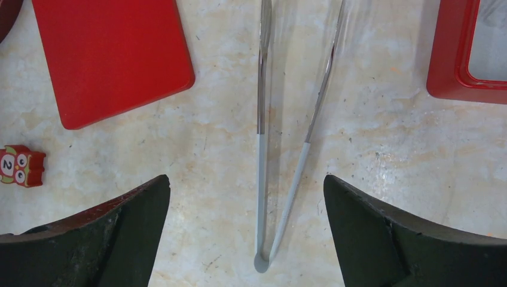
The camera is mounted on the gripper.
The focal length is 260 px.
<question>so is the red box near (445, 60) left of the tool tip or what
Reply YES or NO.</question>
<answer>NO</answer>
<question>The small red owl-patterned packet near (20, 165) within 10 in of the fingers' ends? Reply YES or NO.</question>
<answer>NO</answer>
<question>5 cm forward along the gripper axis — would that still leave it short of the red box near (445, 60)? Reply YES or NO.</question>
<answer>YES</answer>
